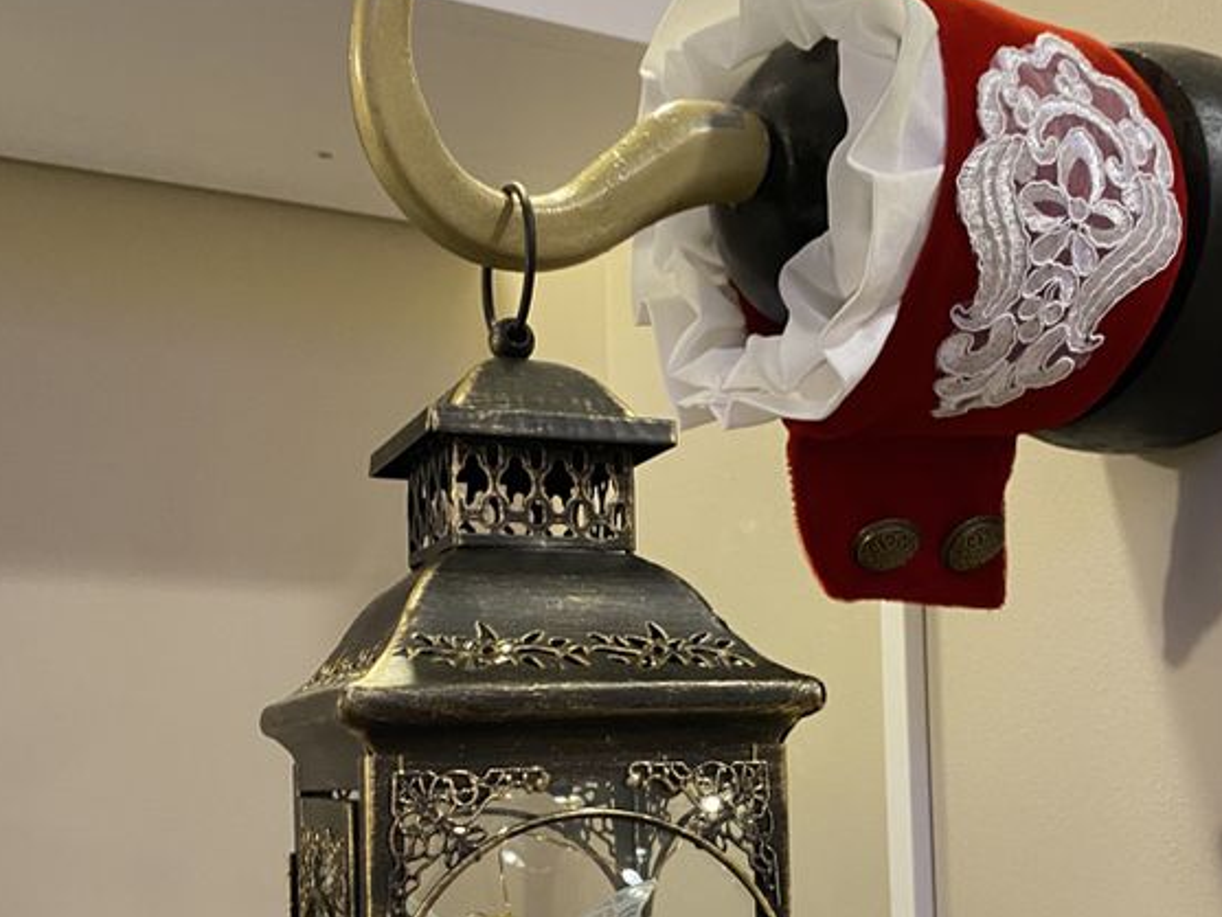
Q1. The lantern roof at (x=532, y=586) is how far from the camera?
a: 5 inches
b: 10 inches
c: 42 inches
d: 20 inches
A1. d

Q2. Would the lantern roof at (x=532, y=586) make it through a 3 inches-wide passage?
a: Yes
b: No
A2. b

